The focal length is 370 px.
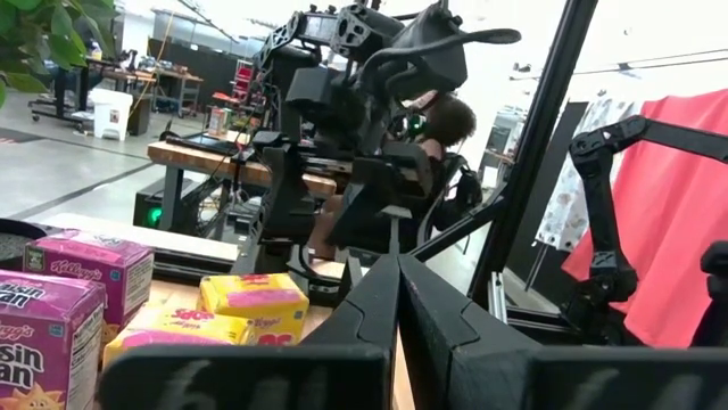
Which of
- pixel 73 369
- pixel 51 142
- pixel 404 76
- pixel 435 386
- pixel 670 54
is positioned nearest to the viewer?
pixel 435 386

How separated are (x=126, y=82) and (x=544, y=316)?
228.35 inches

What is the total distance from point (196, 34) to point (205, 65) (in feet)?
1.245

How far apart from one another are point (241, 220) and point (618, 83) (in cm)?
358.4

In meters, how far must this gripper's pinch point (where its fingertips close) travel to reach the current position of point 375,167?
0.208

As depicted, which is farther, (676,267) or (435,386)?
(676,267)

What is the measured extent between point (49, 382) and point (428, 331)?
0.257 meters

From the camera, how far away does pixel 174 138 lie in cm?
161.4

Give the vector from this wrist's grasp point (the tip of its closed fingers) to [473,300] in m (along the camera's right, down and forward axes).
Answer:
(0.180, 0.145, 0.543)

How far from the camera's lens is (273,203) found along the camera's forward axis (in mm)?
367

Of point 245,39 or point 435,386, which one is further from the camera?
point 245,39

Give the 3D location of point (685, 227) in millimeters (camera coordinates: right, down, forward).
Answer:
(1889, 115, 2159)

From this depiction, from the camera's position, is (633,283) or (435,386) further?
(633,283)

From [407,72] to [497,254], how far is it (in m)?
0.403

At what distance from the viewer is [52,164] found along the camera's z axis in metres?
3.481

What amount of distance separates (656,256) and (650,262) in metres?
0.091

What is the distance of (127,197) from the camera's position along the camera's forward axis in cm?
319.7

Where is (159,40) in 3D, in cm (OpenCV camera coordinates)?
(-264.8, -214.1, 467.2)

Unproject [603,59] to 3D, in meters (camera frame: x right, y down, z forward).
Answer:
(2.364, -1.475, 3.638)

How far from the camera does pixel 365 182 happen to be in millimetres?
319

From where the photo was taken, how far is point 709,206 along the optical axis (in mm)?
2062

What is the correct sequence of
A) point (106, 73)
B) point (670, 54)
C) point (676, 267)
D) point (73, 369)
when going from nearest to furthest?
point (73, 369) < point (676, 267) < point (670, 54) < point (106, 73)

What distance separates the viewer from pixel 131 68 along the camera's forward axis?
15.643 ft

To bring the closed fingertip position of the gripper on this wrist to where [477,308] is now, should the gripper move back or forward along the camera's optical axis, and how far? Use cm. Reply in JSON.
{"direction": "back", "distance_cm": 3.7}

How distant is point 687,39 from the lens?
2.909 meters

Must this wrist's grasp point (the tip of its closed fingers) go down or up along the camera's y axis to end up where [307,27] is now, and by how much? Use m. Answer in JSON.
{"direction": "up", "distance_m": 0.266}

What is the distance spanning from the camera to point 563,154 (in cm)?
337.4
